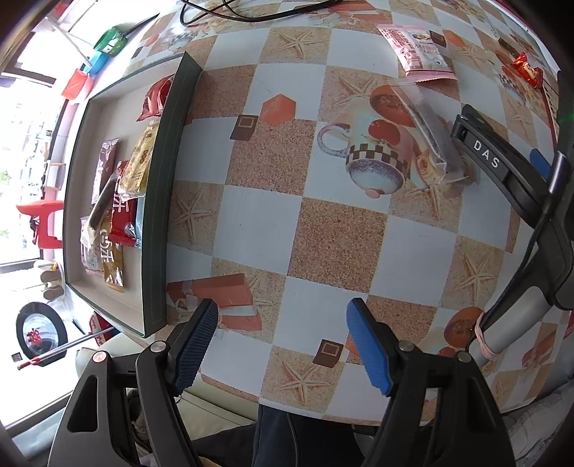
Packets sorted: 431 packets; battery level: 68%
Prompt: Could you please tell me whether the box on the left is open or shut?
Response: Open at the top.

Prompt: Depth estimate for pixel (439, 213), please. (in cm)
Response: Close to 14.8 centimeters.

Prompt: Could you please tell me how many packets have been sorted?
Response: So far, 431 packets have been sorted.

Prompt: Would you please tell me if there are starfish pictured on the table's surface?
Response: Yes, there are starfish pictured on several of the squares.

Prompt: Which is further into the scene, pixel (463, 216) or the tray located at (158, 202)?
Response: The tray located at (158, 202) is further.

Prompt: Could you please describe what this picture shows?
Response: Two dark gripper fingers reach over a table with a checked, starfish-patterned covering, with a box of packaged snacks on the left, a few packets at the top right and a dark robotic arm on the right.

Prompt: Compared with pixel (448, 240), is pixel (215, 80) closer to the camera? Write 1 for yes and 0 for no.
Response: 0

